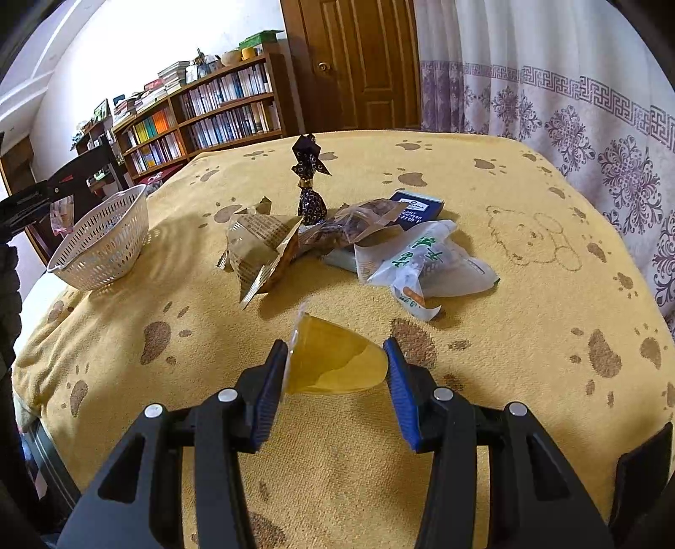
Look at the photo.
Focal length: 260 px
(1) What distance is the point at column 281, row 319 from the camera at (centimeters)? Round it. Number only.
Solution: 19
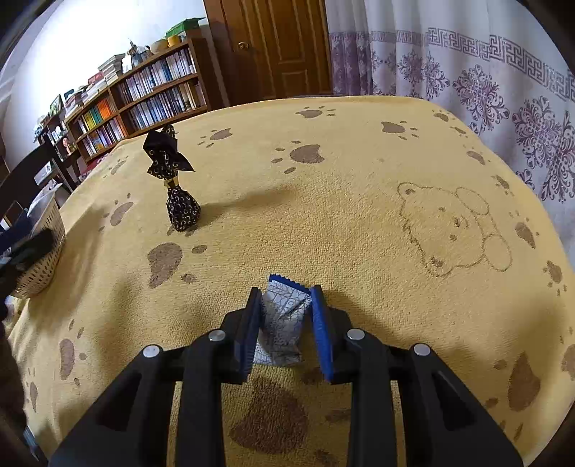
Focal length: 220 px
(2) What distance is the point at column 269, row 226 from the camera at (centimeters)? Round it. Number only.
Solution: 17
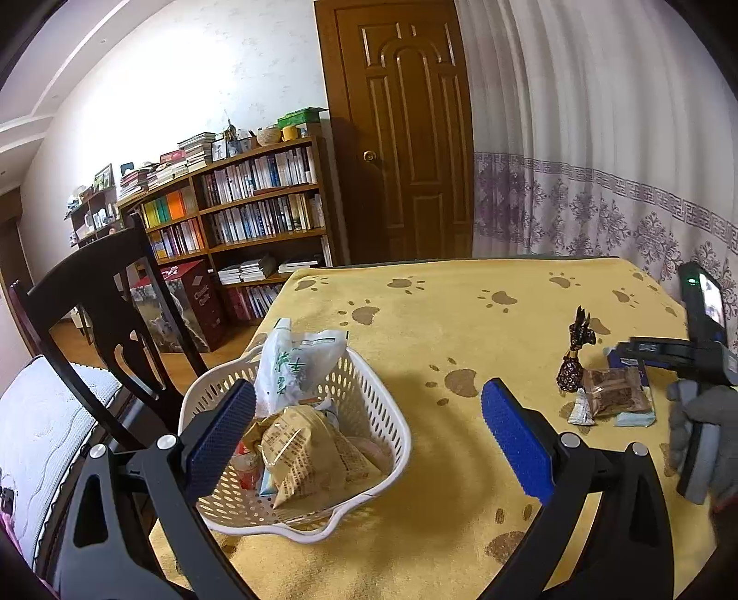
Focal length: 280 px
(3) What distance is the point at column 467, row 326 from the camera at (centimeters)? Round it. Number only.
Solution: 37
